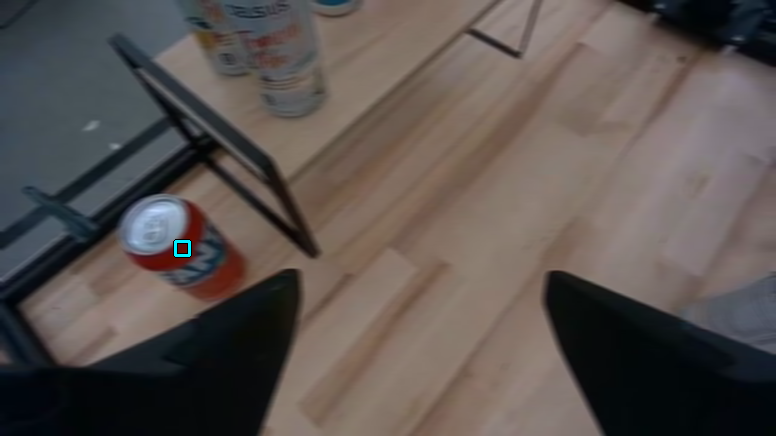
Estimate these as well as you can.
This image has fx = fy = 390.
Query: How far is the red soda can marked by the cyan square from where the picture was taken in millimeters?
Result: 309 mm
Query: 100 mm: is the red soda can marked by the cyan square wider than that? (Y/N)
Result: N
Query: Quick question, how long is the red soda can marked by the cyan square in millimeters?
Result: 125 mm
